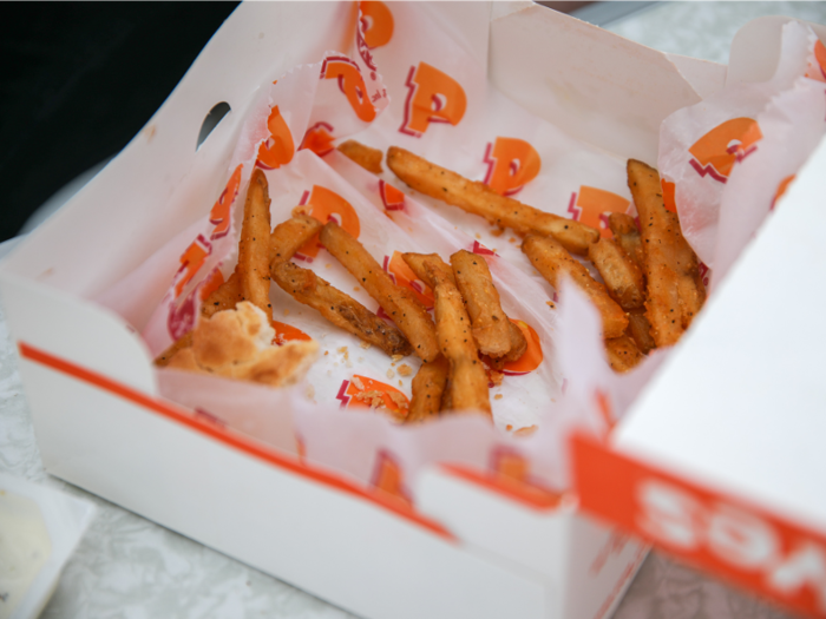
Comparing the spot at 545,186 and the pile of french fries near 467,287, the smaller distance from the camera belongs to the pile of french fries near 467,287.
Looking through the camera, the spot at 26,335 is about 33.3 cm away.
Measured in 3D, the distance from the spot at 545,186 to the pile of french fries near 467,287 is 8.3 cm.
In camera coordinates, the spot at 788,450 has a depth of 27.1 cm.
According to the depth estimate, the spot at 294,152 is 44.8 cm from the camera.
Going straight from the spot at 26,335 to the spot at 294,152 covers 14.9 cm.
